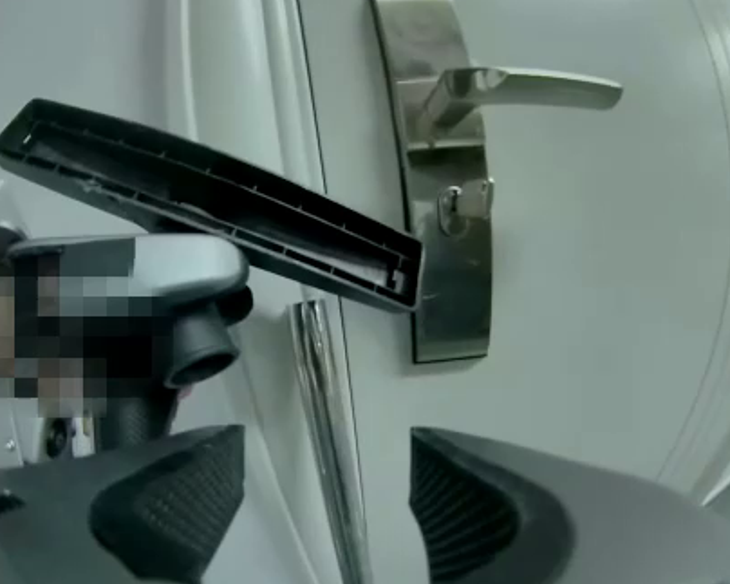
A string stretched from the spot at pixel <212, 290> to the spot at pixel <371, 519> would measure 0.38 meters.
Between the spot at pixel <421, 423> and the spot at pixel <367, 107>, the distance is 0.30 meters.
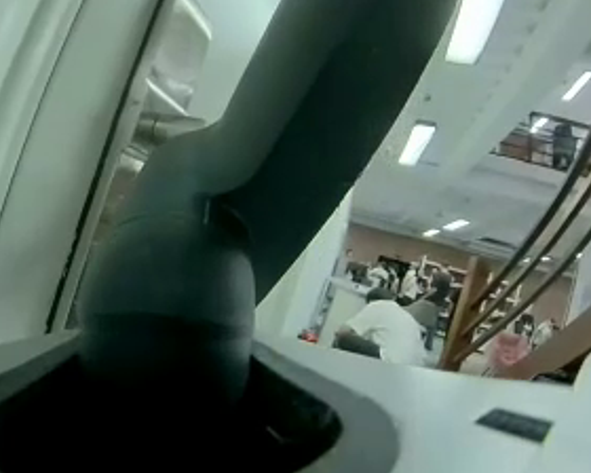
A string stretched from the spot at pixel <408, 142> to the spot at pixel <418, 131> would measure 0.22 meters.
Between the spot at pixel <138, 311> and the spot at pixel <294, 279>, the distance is 1.01 meters.
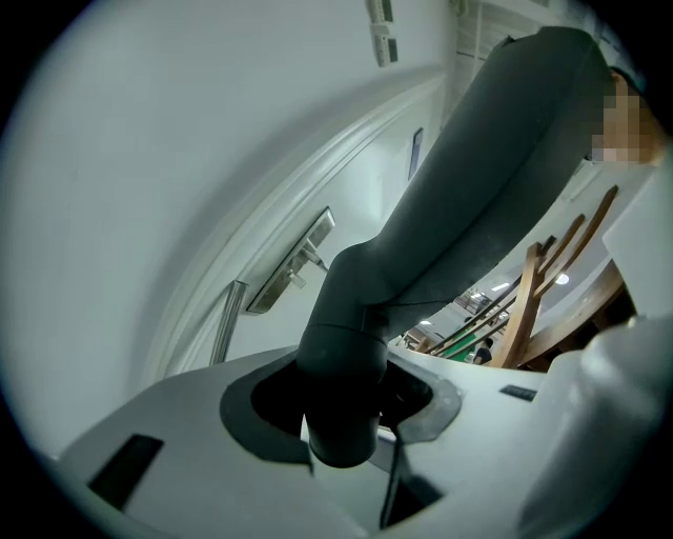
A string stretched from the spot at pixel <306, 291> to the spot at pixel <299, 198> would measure 0.34 meters.
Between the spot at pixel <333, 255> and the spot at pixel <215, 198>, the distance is 0.43 meters.
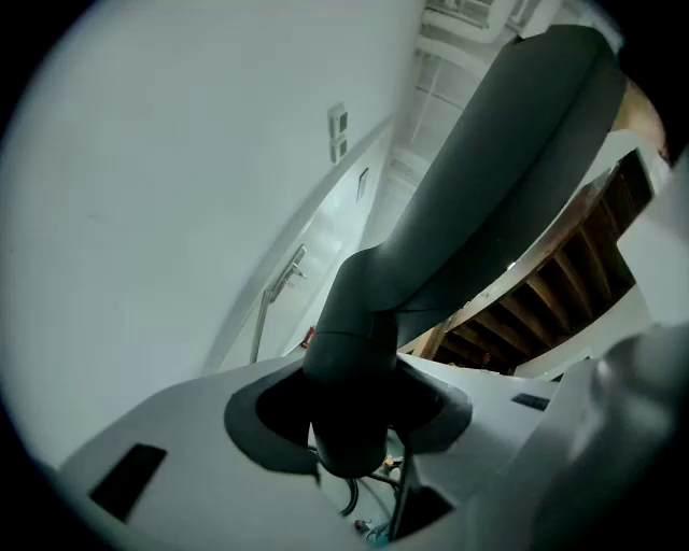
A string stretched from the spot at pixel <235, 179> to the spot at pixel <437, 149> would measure 1.44 meters.
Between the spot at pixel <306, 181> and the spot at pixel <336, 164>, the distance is 0.19 meters.
